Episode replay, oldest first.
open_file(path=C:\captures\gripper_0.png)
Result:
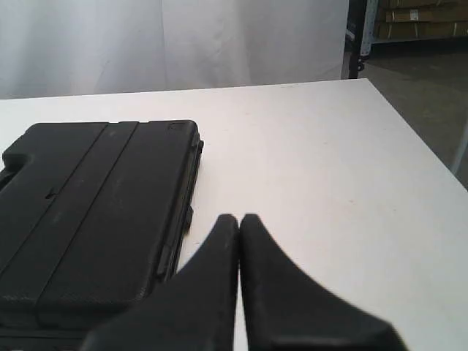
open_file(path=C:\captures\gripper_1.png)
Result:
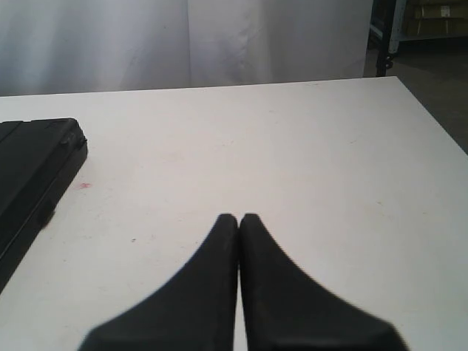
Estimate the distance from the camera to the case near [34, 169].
382 mm
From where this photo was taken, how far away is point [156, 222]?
390 mm
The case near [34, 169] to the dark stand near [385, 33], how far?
819 mm
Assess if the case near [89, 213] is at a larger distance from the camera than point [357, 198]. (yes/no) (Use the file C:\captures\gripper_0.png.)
no
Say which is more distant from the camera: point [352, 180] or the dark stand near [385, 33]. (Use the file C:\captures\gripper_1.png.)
the dark stand near [385, 33]
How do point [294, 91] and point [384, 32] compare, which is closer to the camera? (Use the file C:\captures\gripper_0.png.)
point [294, 91]
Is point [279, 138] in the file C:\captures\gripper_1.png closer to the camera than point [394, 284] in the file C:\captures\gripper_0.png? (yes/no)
no
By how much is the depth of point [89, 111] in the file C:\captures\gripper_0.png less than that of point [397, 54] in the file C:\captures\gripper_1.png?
2071 mm
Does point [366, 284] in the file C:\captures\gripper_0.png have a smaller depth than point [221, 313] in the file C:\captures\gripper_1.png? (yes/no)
no
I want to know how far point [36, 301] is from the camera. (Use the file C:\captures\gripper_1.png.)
322 mm
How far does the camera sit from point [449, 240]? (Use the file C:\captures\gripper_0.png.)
346 mm
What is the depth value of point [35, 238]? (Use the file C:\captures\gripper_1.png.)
381 mm
